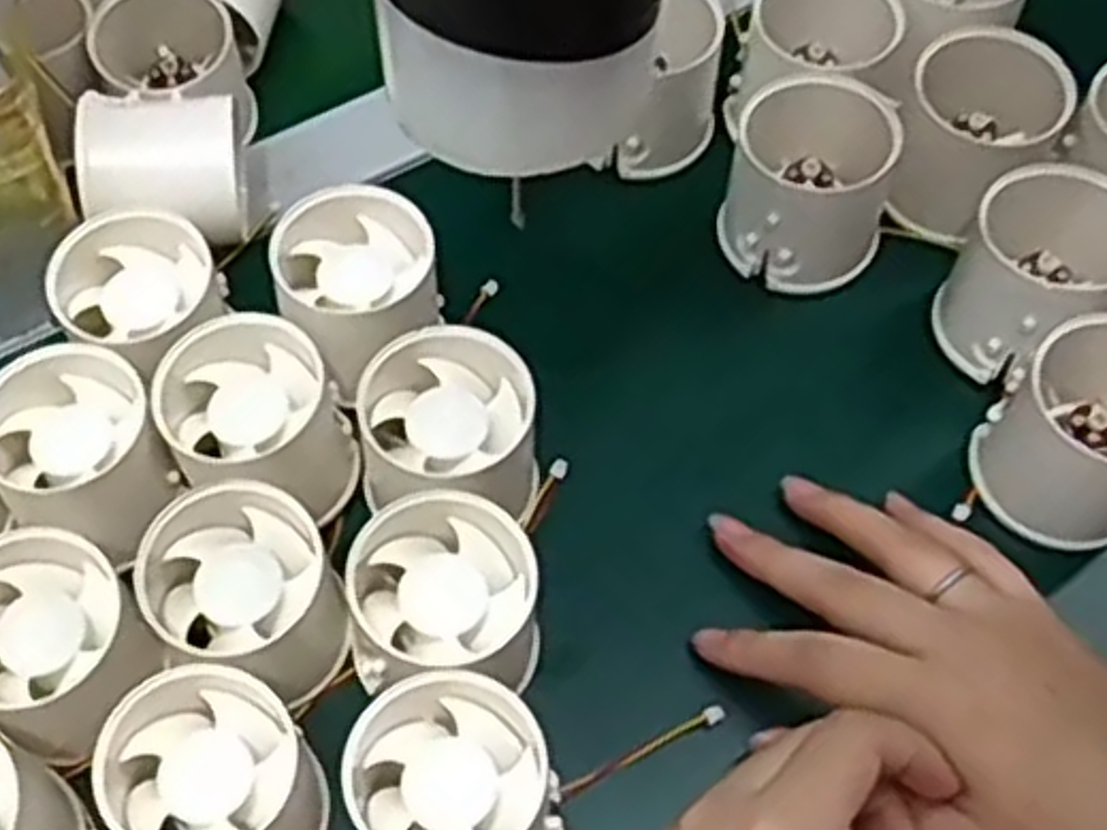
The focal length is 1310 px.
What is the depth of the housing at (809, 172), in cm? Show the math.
Endpoints: (809, 75), (809, 297)
Actual size ~ 7.7 cm
Size in pixels = 297 - 75 = 222 px
Distance = focal length * actual size / size in pixels = 1310 * 7.7 / 222 = 45.4 cm
